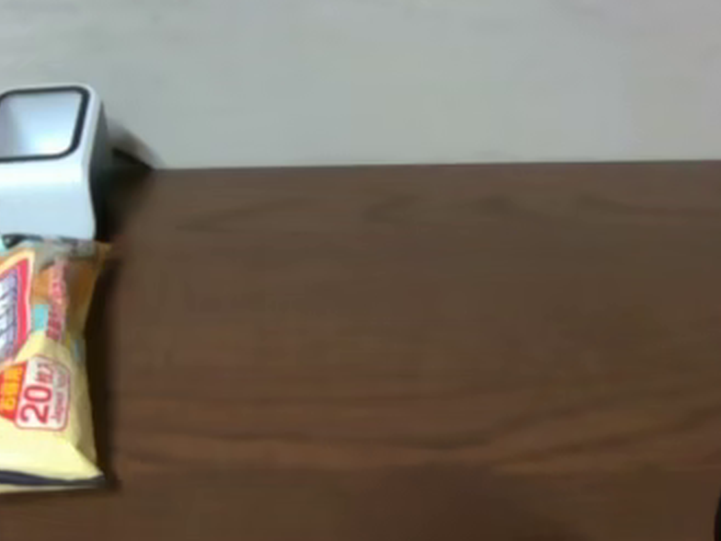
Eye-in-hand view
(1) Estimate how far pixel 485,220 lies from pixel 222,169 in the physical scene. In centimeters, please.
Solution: 23.7 cm
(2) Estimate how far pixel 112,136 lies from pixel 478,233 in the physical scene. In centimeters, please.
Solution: 32.3 cm
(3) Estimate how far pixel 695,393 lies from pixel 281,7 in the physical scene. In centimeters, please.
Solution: 40.2 cm
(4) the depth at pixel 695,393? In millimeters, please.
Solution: 353 mm
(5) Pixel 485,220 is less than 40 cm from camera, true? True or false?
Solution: False
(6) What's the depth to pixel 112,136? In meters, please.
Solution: 0.603 m
